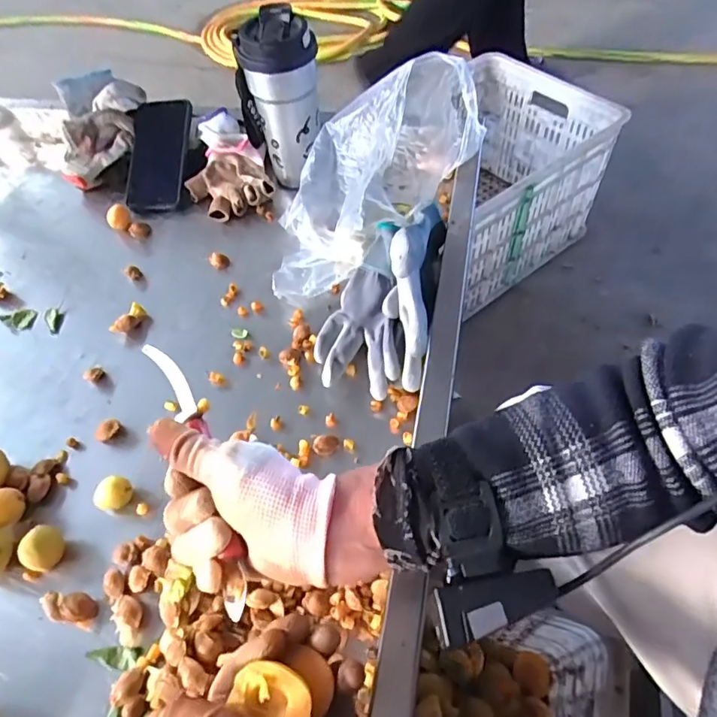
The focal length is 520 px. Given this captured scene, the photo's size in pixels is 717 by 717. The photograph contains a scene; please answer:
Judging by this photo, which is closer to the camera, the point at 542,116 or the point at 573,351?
the point at 573,351

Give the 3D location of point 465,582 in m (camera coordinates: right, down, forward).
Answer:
(0.060, 0.126, 0.294)

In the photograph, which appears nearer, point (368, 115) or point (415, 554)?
point (415, 554)

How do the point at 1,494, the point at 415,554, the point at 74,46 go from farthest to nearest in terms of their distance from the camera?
1. the point at 74,46
2. the point at 1,494
3. the point at 415,554

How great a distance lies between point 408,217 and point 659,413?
0.396m

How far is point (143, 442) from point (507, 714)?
1.767 ft

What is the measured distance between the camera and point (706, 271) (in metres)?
1.246

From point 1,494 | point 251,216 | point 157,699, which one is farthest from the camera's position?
point 251,216

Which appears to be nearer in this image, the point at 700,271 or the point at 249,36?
the point at 249,36

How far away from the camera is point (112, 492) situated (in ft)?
1.505

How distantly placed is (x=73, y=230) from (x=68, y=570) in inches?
17.63

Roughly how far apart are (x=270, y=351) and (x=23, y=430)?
0.834 ft

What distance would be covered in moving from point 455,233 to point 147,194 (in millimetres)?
415

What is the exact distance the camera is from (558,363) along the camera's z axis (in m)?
1.017

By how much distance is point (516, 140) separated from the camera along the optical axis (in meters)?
1.255

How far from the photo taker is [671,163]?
4.152 feet

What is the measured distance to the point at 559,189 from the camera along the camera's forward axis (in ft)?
3.281

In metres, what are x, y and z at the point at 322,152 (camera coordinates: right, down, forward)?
(-0.043, -0.246, 0.622)

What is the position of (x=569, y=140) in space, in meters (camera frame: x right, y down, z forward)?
(0.462, -0.479, 1.145)

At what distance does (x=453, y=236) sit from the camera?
0.576 metres

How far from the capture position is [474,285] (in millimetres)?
1022

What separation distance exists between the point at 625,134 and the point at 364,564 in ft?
4.404

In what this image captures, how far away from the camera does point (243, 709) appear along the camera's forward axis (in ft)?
0.921
